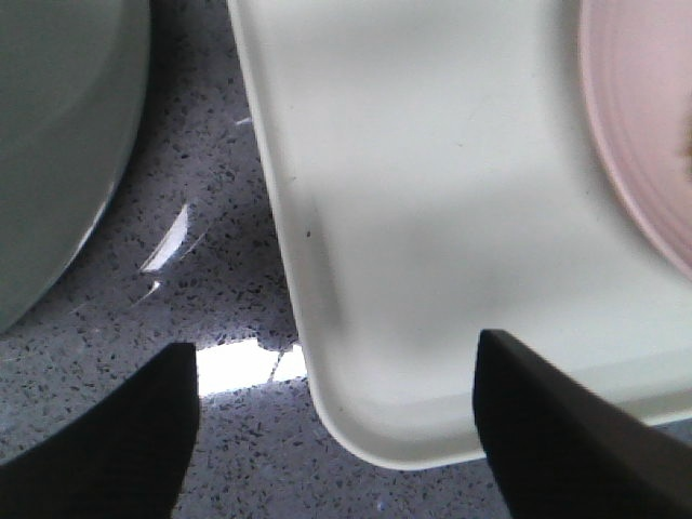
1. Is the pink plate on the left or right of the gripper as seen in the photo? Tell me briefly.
Pretty sure it's right.
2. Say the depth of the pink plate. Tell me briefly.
7.2 inches from the camera.
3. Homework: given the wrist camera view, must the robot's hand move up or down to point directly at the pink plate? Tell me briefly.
Nudge it up.
